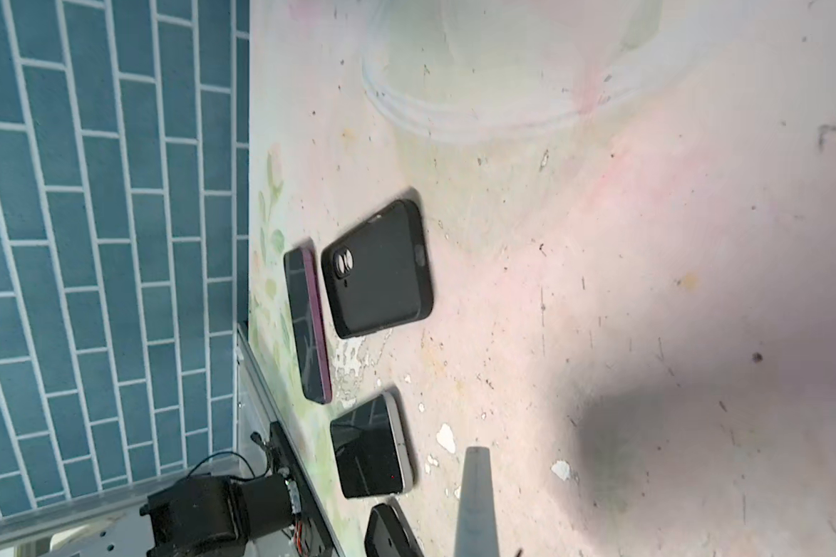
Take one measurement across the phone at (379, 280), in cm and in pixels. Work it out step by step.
True span ≈ 7.6 cm
Edges: (365, 221), (391, 326)
Apparent span = √((391 − 365)² + (326 − 221)²) = 108 px
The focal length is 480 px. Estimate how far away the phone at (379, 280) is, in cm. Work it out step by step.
Depth = focal length × true span / apparent span = 480 × 7.6 / 108 = 33.8 cm
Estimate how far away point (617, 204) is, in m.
0.190
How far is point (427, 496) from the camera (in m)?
0.343
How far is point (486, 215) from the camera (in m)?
0.254
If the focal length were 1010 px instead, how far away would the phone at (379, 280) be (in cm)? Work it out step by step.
Depth = focal length × true span / apparent span = 1010 × 7.6 / 108 = 71.1 cm
